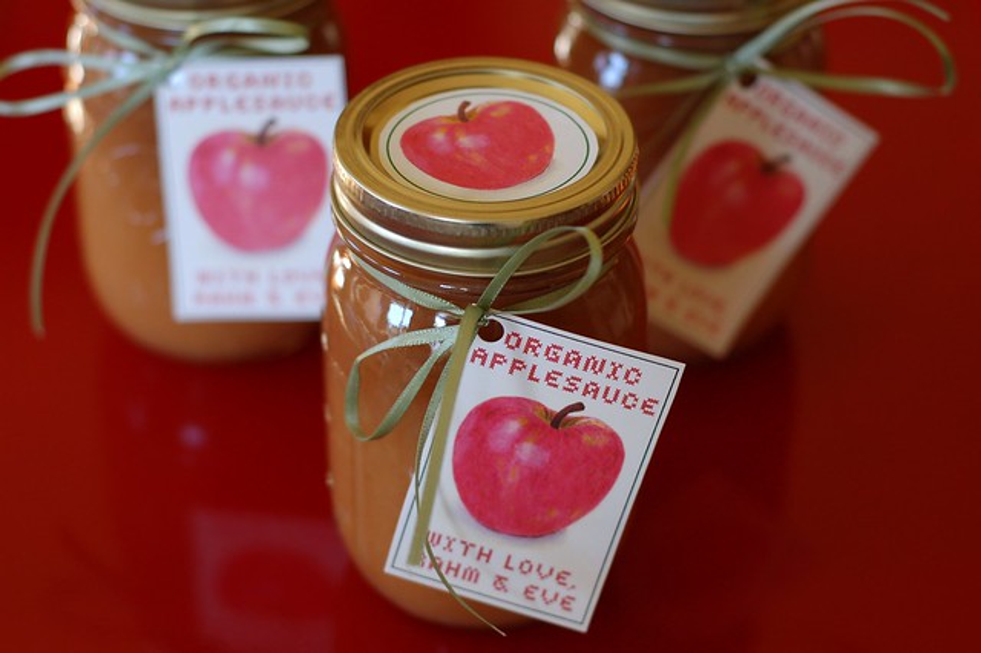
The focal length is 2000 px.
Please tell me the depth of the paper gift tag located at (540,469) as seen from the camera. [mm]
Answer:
Looks like 462 millimetres.
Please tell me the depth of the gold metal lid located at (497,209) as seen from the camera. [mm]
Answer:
Looks like 436 millimetres.
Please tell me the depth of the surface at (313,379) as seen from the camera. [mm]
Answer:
Looks like 595 millimetres.
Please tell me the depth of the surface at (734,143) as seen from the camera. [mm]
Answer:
Looks like 558 millimetres.
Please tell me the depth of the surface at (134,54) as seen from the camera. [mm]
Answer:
Looks like 545 millimetres.
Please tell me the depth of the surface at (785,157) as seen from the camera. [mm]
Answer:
Looks like 560 millimetres.
